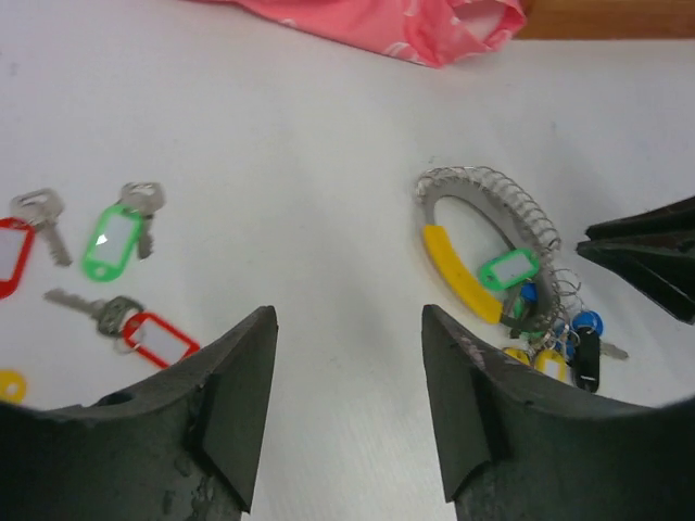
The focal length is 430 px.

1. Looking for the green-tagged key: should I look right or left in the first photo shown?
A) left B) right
B)
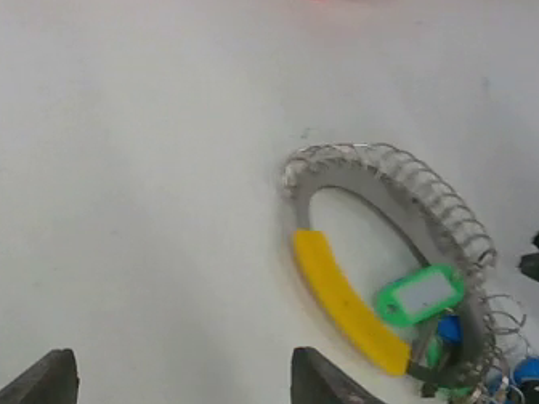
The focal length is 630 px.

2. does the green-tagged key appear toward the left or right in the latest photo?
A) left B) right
B)
